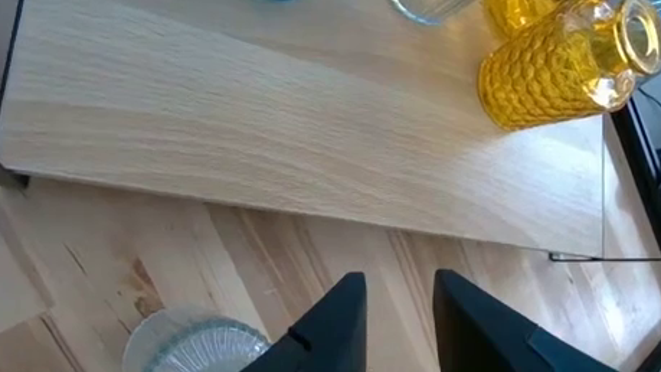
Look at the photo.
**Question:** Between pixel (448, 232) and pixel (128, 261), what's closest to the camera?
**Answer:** pixel (128, 261)

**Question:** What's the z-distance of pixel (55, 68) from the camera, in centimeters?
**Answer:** about 21.5 centimetres

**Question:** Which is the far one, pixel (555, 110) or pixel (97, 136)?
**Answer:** pixel (555, 110)

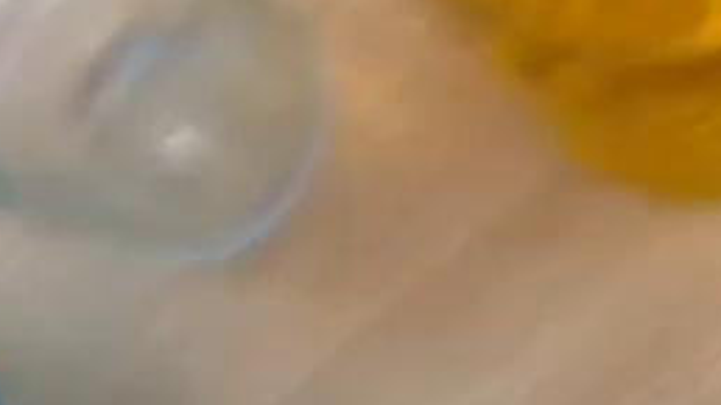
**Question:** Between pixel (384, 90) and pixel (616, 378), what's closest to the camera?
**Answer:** pixel (616, 378)

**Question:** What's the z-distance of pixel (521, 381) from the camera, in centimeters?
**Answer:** about 16.3 centimetres

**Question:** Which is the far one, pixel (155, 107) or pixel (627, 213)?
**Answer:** pixel (155, 107)

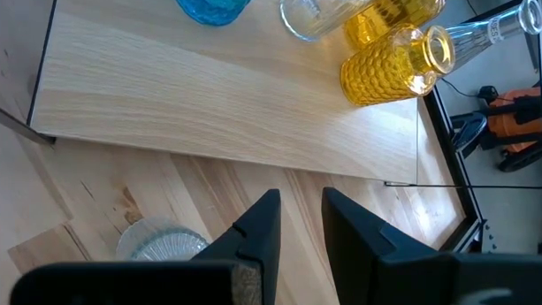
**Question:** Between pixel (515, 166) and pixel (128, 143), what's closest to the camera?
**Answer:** pixel (128, 143)

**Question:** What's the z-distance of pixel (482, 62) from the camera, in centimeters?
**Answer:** about 231.8 centimetres

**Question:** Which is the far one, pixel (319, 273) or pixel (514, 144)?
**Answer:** pixel (514, 144)

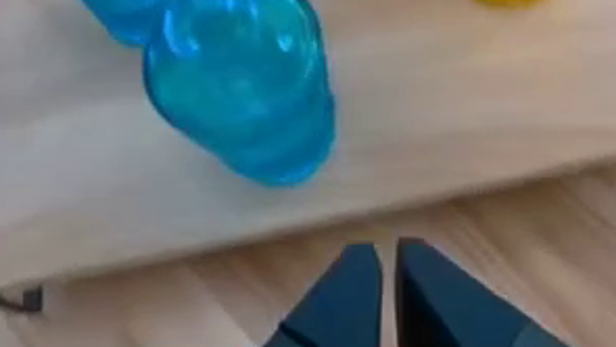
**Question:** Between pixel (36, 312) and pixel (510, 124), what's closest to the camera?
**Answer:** pixel (510, 124)

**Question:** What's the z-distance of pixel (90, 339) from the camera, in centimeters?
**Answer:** about 35.9 centimetres

